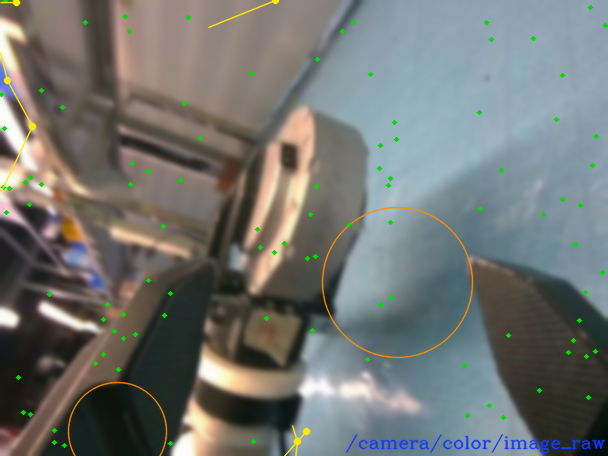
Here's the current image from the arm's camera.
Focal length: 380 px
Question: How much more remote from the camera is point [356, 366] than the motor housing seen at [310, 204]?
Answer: I'd say 13 centimetres.

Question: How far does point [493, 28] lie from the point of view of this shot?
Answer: Close to 24 centimetres.

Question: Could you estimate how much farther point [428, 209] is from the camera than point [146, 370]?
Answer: Roughly 18 centimetres.

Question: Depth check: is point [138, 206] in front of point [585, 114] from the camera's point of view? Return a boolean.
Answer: false

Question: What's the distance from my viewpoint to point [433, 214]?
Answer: That's 24 centimetres.

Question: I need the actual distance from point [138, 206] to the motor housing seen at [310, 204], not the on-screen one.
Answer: Looks like 88 centimetres.

